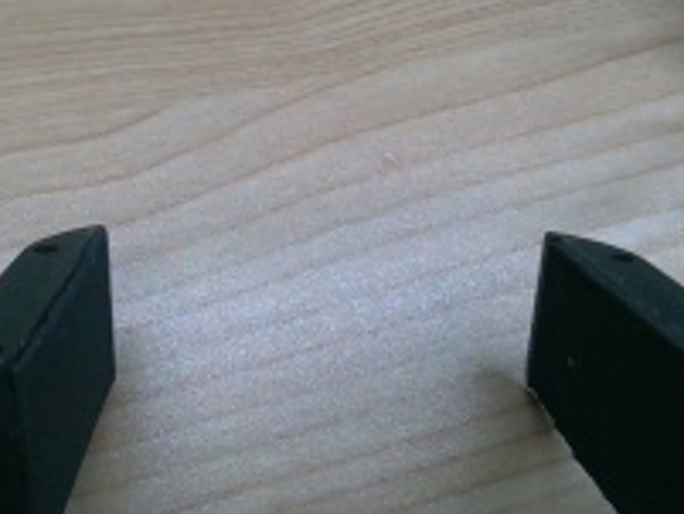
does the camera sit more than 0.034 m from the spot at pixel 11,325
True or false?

True

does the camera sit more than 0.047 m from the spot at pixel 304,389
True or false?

True

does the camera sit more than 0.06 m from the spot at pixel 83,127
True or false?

True

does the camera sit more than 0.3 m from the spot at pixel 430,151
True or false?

False

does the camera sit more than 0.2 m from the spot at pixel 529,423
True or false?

False

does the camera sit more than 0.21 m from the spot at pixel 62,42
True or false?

False

